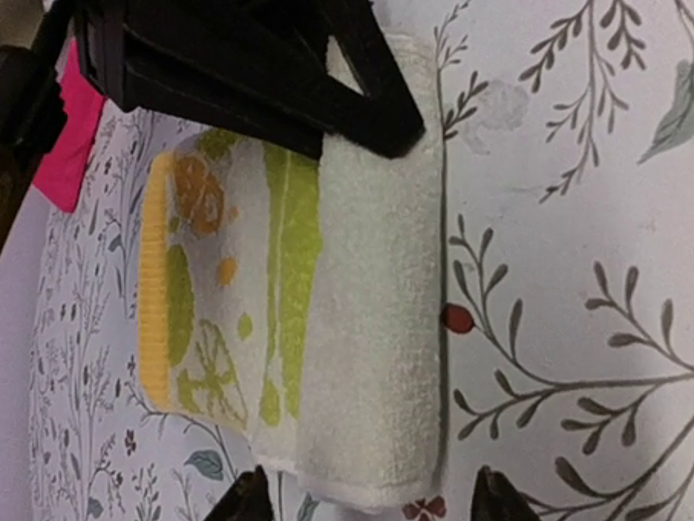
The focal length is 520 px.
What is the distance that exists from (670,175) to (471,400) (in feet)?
0.24

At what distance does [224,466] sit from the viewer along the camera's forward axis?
0.20 m

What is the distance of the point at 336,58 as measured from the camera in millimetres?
141

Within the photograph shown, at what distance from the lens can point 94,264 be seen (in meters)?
0.38

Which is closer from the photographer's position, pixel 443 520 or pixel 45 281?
pixel 443 520

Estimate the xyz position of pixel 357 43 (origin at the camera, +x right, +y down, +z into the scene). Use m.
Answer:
(0.003, -0.057, 0.130)

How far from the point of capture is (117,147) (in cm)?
39.5

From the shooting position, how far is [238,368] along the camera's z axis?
187 millimetres

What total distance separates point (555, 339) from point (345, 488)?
0.203 feet

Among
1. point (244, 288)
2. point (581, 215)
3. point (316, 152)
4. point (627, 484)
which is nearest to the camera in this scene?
point (627, 484)

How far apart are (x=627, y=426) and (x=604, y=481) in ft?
0.04

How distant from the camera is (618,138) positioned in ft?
0.37

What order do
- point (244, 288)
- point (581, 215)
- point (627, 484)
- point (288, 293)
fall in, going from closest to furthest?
1. point (627, 484)
2. point (581, 215)
3. point (288, 293)
4. point (244, 288)

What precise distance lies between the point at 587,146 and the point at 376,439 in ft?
0.29

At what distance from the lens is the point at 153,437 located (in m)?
0.26

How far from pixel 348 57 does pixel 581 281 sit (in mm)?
83

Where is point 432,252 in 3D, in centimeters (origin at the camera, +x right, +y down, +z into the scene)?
(2.3, -0.2, 14.0)

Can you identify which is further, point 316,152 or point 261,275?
point 261,275

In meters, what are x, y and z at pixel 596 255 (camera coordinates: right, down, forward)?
(0.058, -0.001, 0.113)

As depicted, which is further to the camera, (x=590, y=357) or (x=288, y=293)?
(x=288, y=293)

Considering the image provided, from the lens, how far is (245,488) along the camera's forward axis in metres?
0.09

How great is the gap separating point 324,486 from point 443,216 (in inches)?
3.18

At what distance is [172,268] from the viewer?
0.23 metres
